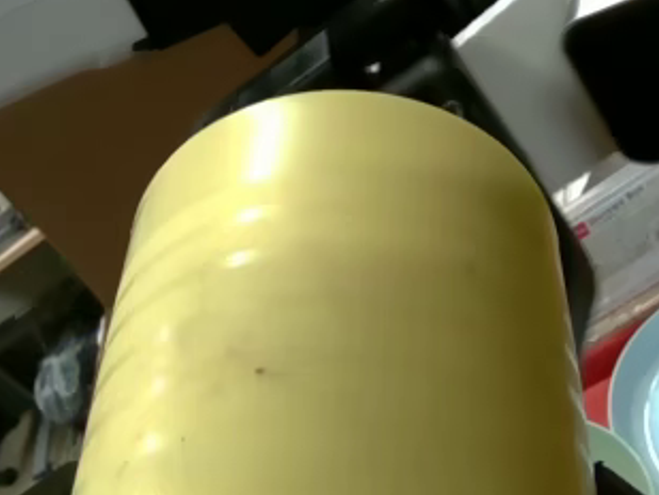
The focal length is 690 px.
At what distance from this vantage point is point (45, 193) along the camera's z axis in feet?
2.768

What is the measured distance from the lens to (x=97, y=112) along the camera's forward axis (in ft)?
2.641

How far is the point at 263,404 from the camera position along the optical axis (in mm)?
67

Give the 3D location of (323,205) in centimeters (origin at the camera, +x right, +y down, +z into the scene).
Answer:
(-0.1, -0.5, 7.8)

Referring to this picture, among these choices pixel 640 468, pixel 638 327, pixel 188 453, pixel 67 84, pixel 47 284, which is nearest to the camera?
pixel 188 453

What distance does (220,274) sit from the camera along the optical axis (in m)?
0.077

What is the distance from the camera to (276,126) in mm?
87

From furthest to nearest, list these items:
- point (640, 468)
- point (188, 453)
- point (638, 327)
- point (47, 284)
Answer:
point (47, 284)
point (638, 327)
point (640, 468)
point (188, 453)

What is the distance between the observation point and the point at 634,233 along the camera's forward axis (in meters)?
0.450

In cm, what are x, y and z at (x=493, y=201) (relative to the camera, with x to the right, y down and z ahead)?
(2.0, -0.6, 8.6)

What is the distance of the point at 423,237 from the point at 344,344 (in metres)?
0.016

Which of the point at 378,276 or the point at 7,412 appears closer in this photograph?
the point at 378,276

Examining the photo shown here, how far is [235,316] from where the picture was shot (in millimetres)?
73

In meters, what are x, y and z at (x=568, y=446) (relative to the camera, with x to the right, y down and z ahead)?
(0.027, 0.022, 0.077)

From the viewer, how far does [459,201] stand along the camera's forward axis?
8.2cm

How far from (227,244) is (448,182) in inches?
1.07

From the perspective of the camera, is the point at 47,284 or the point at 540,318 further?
the point at 47,284

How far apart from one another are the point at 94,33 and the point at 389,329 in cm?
17.5

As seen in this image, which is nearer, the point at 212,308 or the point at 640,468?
the point at 212,308

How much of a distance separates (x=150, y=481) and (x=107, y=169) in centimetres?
82.7

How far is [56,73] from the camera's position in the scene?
0.221 metres

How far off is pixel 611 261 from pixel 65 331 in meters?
2.235
